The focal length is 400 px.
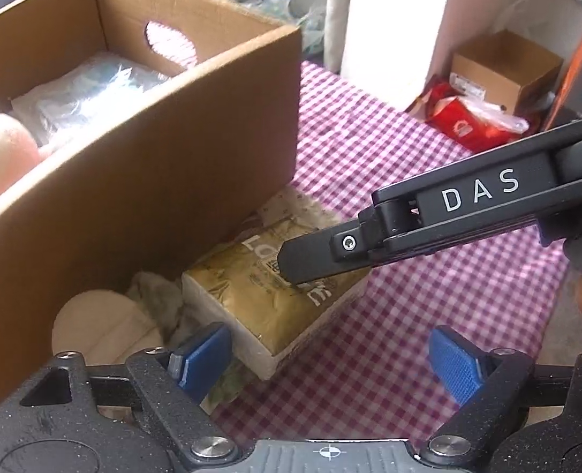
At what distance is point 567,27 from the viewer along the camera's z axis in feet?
2.976

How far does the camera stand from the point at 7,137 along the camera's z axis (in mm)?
214

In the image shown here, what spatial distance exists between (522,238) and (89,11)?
439mm

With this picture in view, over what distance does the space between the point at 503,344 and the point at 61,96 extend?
1.293 feet

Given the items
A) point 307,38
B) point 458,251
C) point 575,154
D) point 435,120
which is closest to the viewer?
point 575,154

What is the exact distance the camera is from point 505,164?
8.8cm

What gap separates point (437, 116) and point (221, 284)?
2.811ft

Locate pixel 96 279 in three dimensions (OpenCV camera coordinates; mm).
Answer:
(-93, 20, 175)

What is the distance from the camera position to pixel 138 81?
31.3cm

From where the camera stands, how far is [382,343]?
8.36 inches

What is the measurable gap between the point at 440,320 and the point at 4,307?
0.225m

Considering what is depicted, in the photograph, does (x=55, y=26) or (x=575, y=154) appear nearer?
(x=575, y=154)

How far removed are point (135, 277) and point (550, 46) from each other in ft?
4.355

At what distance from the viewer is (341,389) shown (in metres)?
0.197

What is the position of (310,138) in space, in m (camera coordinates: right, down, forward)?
(0.015, -0.076, 0.307)

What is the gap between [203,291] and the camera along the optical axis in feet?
0.510

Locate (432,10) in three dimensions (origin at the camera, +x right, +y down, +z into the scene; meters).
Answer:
(0.317, -0.529, 0.792)

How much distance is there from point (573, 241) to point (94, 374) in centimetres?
16.2

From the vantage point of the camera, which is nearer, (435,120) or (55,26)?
(55,26)

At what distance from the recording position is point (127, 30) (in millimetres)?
315

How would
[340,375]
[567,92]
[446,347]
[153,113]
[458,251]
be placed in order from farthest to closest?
[567,92]
[458,251]
[340,375]
[153,113]
[446,347]

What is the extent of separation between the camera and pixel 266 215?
25.9cm

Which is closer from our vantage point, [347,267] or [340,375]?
[347,267]
